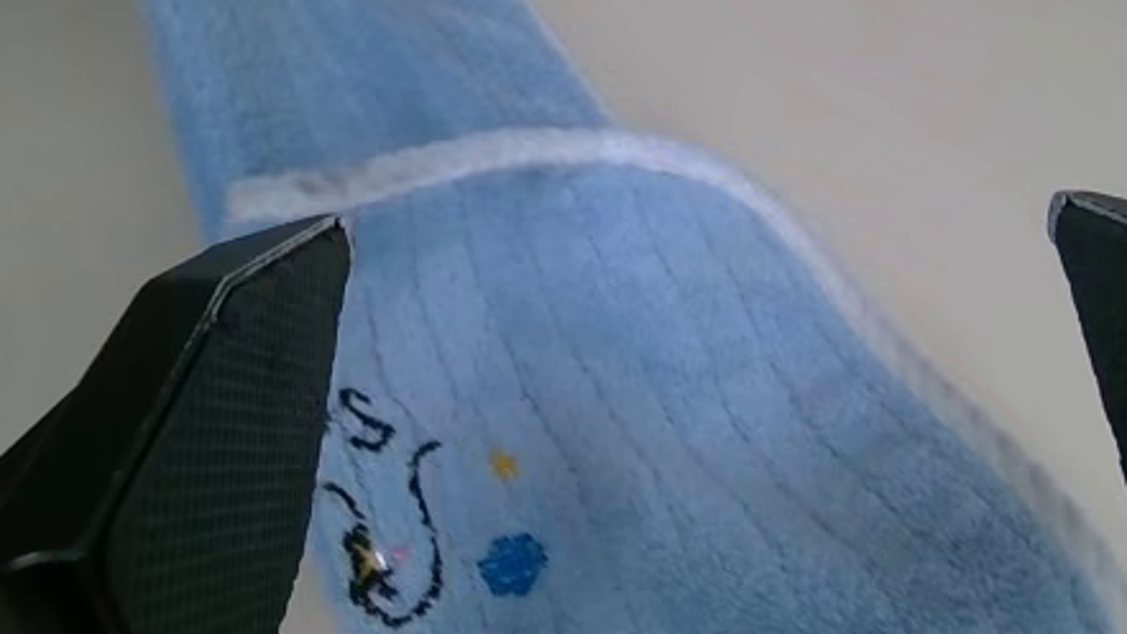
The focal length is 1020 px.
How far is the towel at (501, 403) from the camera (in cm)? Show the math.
Real size ~ 12.4 cm
Edge pixels: (322, 580), (738, 171)
Apparent size = sqrt((738 - 322)**2 + (580 - 171)**2) = 583 px
Depth = focal length * real size / apparent size = 1020 * 12.4 / 583 = 21.7 cm
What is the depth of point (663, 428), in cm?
19.5
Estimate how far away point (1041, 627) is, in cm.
17.1
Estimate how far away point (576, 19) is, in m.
0.31
